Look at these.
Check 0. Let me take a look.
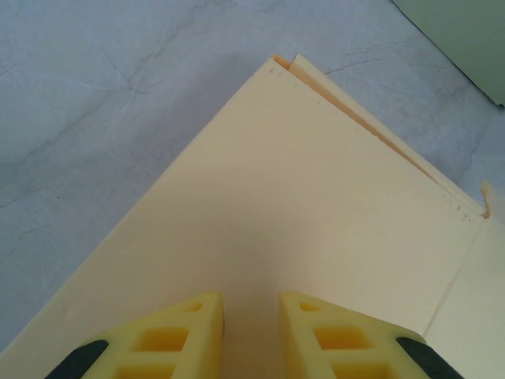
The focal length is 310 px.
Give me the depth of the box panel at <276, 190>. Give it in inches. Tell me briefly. Close to 4.1in.
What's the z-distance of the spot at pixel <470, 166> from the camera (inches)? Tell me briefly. Its depth is about 6.9in.
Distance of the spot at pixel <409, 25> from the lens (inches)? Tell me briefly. It's roughly 7.4in from the lens.
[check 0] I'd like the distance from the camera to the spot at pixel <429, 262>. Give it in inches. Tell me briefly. Estimated at 4.2in.
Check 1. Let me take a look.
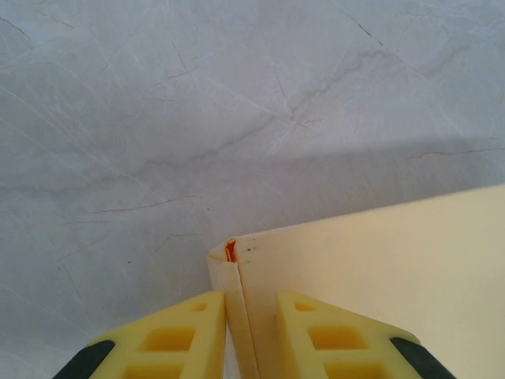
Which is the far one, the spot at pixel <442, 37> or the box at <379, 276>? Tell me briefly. The spot at pixel <442, 37> is the more distant one.
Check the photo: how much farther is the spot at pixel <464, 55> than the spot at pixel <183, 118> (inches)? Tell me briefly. About 1.7in further away.
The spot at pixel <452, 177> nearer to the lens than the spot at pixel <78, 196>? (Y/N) N
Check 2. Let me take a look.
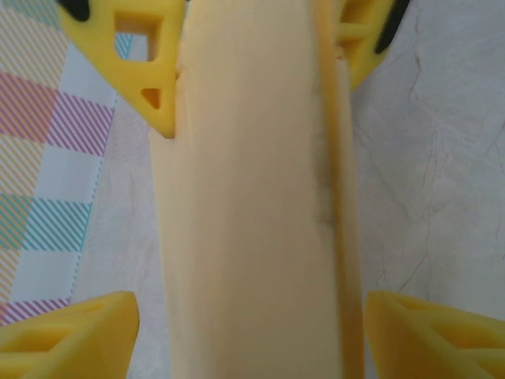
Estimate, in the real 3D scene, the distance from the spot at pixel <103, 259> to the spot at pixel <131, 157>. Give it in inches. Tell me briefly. Looks like 6.1in.
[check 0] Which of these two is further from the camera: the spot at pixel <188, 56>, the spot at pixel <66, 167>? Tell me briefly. The spot at pixel <188, 56> is further away.
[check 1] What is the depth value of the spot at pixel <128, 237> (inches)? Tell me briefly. Maybe 4.9in.
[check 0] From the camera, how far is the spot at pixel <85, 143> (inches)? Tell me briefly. Roughly 5.4in.
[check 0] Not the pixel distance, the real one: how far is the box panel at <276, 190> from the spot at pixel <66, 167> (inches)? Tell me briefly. 3.7in or so.
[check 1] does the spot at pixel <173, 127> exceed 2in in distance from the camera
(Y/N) Y
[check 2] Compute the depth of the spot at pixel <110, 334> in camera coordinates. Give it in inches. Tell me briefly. 3.0in, roughly.
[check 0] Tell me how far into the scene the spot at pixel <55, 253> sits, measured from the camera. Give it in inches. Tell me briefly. 5.0in from the camera.
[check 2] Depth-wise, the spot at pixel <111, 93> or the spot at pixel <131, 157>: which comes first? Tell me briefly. The spot at pixel <131, 157>.
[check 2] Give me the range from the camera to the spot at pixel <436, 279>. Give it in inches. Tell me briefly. The camera is 6.2in from the spot at pixel <436, 279>.
